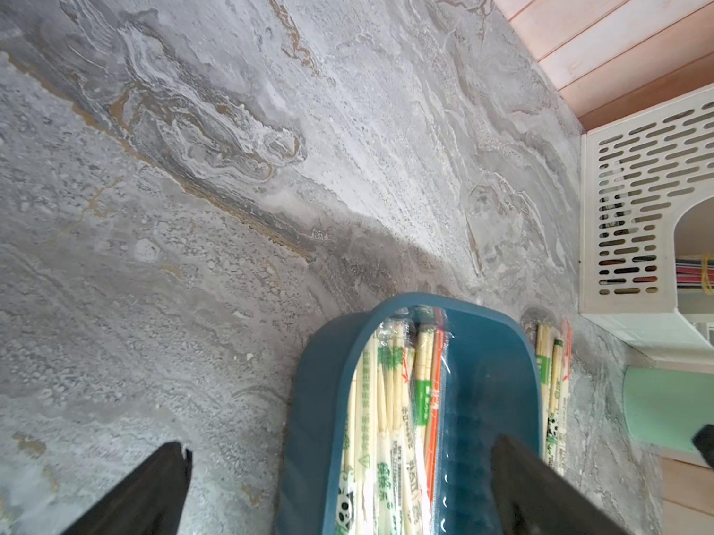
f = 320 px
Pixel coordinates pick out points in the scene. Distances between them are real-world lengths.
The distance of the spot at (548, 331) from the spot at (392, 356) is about 247 mm.
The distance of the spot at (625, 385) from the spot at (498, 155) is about 395 mm.
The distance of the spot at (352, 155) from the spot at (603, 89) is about 472 mm.
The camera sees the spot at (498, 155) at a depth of 339 mm.
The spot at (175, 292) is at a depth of 147 mm.
